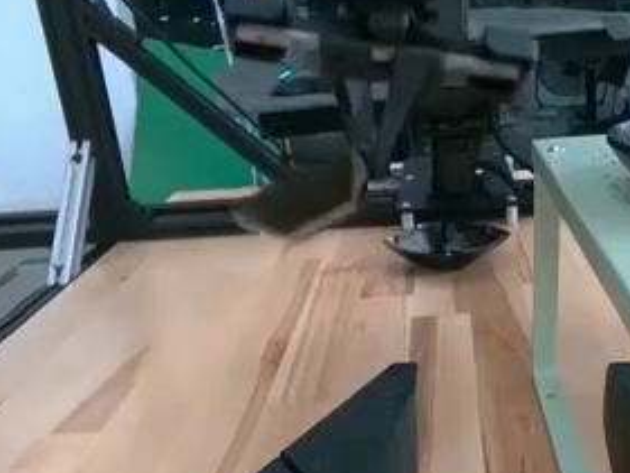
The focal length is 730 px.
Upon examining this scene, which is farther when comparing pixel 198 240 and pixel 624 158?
pixel 198 240

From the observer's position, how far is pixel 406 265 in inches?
25.28

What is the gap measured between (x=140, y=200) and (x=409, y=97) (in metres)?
0.491

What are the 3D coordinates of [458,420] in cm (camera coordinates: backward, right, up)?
(-40.6, 8.2, -10.4)

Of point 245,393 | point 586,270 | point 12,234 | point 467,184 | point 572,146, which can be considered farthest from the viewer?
point 12,234

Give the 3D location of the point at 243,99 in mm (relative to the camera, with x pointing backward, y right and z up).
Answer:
(-1237, -110, 221)

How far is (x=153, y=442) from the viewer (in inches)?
17.09

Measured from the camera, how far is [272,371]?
495mm

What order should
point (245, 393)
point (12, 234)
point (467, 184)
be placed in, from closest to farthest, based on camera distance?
point (245, 393), point (467, 184), point (12, 234)

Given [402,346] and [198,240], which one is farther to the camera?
[198,240]

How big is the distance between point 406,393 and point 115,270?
66.4 centimetres

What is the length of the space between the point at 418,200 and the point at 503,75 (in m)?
0.303

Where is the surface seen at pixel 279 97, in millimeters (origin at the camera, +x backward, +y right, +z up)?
(-1213, -51, 222)

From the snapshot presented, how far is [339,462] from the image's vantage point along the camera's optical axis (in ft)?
0.241

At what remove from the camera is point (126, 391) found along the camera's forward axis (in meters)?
0.498

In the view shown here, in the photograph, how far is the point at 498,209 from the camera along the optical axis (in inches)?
28.03

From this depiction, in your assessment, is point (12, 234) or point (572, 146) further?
point (12, 234)

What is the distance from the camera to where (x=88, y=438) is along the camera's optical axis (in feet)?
1.478

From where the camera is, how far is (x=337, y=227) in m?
0.761

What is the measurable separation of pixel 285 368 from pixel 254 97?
2.656 ft

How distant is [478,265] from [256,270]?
0.656 feet

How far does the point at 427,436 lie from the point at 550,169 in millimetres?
165

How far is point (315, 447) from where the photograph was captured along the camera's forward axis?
0.078m
